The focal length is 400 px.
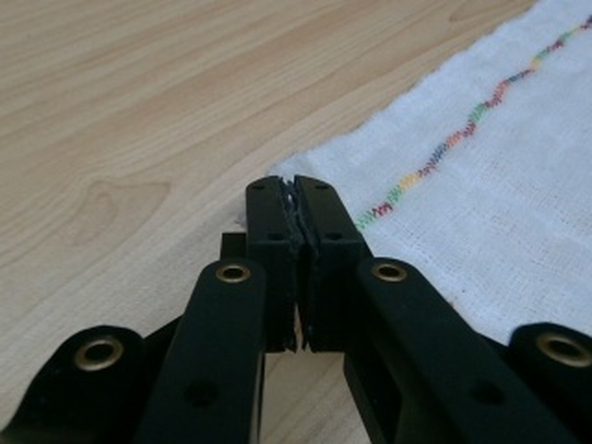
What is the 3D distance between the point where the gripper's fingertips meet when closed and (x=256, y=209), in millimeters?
17

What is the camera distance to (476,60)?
0.669ft

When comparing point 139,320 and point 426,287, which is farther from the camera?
point 139,320

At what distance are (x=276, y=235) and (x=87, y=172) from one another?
0.090m

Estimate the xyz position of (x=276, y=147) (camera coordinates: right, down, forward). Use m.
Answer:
(-0.008, -0.030, 0.159)

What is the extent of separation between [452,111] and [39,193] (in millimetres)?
170

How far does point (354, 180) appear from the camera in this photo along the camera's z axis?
0.514 ft

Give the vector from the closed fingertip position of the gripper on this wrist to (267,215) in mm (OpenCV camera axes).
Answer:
(-6, -4, -16)

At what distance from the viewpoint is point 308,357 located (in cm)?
12.2

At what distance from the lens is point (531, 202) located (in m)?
0.165

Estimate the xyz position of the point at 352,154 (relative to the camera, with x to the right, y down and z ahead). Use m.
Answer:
(0.022, -0.027, 0.163)

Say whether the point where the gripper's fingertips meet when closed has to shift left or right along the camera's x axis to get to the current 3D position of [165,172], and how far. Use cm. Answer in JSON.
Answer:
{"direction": "left", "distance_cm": 4.8}

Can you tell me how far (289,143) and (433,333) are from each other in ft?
0.367

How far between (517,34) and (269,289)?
0.695 feet

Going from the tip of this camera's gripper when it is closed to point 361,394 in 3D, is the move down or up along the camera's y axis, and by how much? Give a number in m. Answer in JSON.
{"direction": "down", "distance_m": 0.030}

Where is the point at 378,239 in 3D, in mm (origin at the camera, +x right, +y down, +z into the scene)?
(29, 6, 145)

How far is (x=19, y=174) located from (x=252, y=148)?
0.281ft

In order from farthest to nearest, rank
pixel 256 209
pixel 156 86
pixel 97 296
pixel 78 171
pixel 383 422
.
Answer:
1. pixel 156 86
2. pixel 78 171
3. pixel 97 296
4. pixel 256 209
5. pixel 383 422

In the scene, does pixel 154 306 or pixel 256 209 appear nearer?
pixel 256 209

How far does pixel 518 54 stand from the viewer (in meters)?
0.211

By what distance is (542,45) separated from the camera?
0.715ft

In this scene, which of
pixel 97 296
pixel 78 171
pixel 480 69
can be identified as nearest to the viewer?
pixel 97 296

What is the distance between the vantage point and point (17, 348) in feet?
0.356

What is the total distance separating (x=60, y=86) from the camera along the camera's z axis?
15.7 centimetres

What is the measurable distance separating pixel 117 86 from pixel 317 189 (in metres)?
0.108

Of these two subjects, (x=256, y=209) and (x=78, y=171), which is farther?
(x=78, y=171)

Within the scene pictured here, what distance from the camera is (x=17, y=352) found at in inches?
4.25
